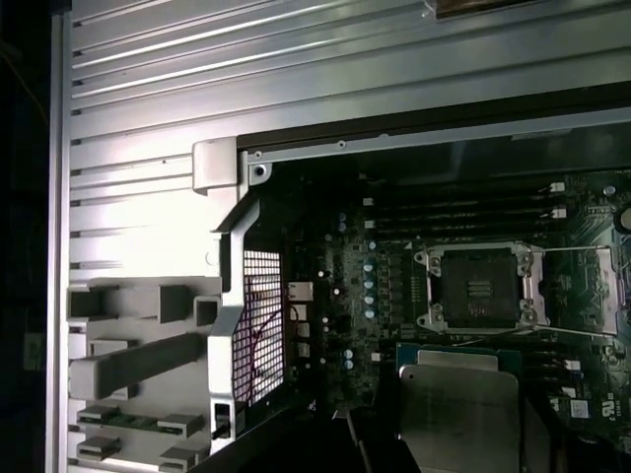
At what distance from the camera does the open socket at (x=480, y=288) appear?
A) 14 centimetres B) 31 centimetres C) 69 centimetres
B
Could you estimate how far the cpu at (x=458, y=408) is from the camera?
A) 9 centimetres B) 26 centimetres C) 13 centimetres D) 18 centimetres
C
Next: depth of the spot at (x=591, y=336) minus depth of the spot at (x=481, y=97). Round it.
-6 centimetres
